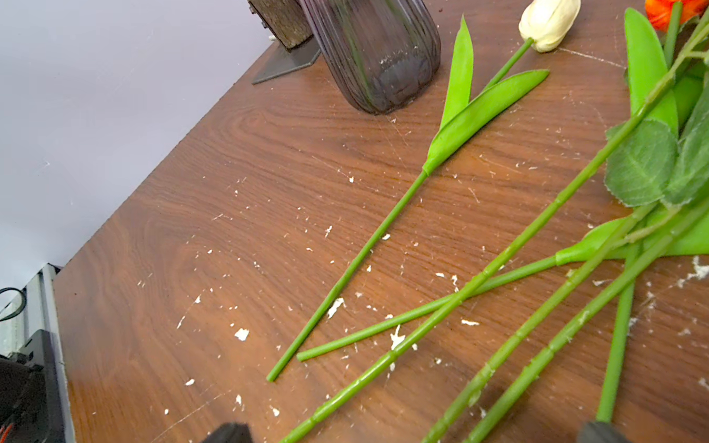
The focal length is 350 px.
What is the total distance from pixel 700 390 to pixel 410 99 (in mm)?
284

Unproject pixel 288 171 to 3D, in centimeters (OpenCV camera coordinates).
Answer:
(-6.6, -4.8, 38.7)

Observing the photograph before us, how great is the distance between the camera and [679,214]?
0.14 metres

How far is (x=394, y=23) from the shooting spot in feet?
0.97

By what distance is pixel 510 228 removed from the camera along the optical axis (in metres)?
0.20

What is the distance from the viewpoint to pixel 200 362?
0.28m

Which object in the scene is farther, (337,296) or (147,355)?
(147,355)

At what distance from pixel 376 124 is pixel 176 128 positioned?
19.17 inches

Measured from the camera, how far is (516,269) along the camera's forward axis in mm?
177

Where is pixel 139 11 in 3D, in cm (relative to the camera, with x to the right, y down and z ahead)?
(-33.3, -30.7, 62.3)

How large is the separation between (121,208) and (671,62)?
71.6 cm

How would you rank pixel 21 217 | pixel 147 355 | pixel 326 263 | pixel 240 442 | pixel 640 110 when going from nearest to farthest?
pixel 240 442 → pixel 640 110 → pixel 326 263 → pixel 147 355 → pixel 21 217

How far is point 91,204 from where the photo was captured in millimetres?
654

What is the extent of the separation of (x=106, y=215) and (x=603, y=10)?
753mm

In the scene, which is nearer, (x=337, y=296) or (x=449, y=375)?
(x=449, y=375)

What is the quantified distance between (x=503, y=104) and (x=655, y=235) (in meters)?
0.14

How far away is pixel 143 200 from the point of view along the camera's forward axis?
598 mm

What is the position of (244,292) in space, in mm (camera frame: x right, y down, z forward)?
(-89, 56, 307)

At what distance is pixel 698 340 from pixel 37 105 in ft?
2.56

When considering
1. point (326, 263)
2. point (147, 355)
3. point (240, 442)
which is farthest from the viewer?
point (147, 355)

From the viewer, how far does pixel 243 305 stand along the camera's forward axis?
11.67 inches

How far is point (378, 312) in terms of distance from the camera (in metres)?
0.22
